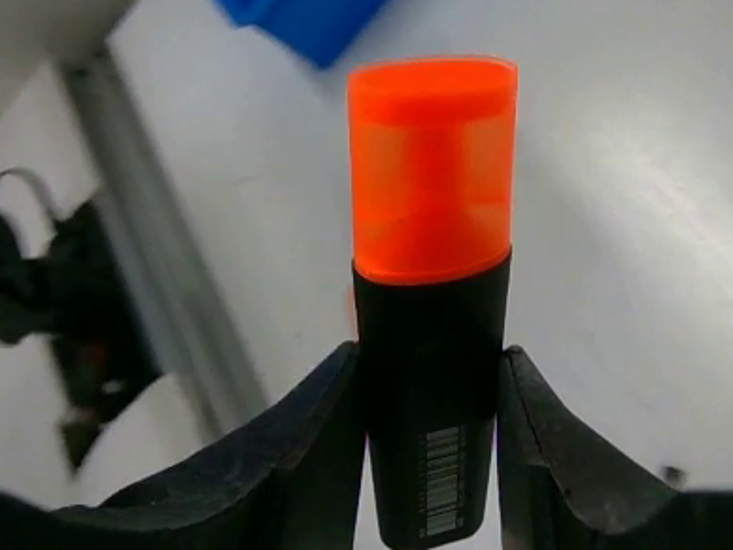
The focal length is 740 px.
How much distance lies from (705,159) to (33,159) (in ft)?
2.128

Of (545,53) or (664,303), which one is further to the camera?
(545,53)

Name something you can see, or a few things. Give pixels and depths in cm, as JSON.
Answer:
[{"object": "orange highlighter", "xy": [431, 176], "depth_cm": 10.6}]

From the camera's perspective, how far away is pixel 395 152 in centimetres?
10.6

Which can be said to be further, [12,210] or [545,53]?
[12,210]

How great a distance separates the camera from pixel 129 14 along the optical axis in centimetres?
73.6

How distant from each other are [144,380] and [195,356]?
52mm

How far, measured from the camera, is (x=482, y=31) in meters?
0.480

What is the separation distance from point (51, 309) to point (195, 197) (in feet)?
0.453

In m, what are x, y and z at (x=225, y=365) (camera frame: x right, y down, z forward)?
(-0.103, 0.067, 0.567)

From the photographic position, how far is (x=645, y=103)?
15.81 inches

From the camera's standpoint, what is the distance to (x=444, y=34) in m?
0.499

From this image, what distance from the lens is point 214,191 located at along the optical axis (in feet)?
2.003

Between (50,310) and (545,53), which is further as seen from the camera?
(50,310)

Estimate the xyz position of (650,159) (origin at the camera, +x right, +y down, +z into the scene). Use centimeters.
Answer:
(15.7, -6.4, 39.4)

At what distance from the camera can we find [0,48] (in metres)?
0.767

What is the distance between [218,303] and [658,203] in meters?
0.340

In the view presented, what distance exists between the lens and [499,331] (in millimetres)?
130
